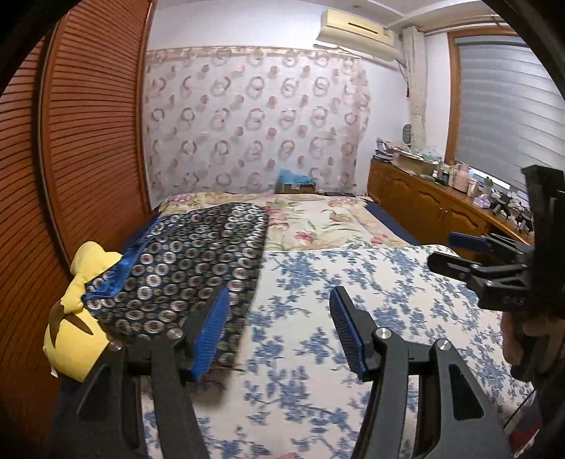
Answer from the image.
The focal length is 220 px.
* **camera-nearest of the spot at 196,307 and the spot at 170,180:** The spot at 196,307
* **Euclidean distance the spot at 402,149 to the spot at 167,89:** 7 ft
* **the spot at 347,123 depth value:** 6 ft
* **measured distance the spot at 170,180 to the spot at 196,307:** 7 ft
